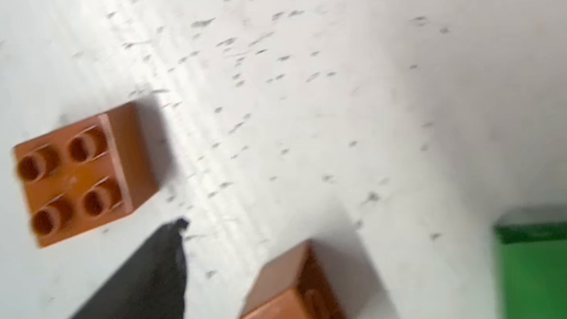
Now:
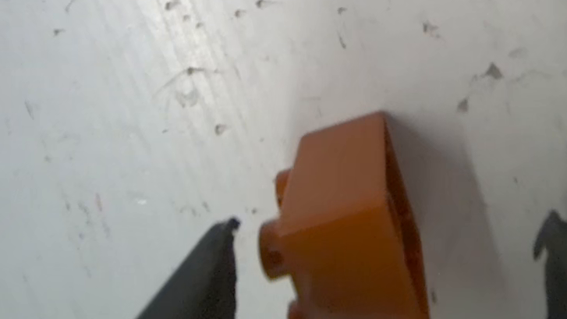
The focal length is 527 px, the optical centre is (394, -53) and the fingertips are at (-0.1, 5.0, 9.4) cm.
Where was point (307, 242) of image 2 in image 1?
out of view
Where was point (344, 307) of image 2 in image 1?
out of view
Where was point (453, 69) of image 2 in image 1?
[348, 201]
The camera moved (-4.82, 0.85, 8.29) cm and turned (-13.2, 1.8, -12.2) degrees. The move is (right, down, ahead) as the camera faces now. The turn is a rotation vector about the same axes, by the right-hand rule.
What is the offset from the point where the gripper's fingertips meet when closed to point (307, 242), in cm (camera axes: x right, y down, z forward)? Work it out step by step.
Same point in image 1: out of view, so can't triangulate
Depth by eye ≈ 8.8 cm
Right of the camera ≈ -1.4 cm
Down from the camera ≈ 4.6 cm
Offset = (right, down, depth) − fingertips = (-1.4, 4.6, 8.8) − (-0.1, 5.0, 9.4) = (-1.3, -0.4, -0.6) cm
If I closed now, would that point be between the fingertips? yes
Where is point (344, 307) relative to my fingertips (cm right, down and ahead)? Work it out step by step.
Same point in image 1: out of view, so can't triangulate
Depth by eye ≈ 9.0 cm
Right of the camera ≈ -0.9 cm
Down from the camera ≈ 5.7 cm
Offset = (right, down, depth) − fingertips = (-0.9, 5.7, 9.0) − (-0.1, 5.0, 9.4) = (-0.8, 0.7, -0.4) cm
If I closed now, would that point be between the fingertips? yes
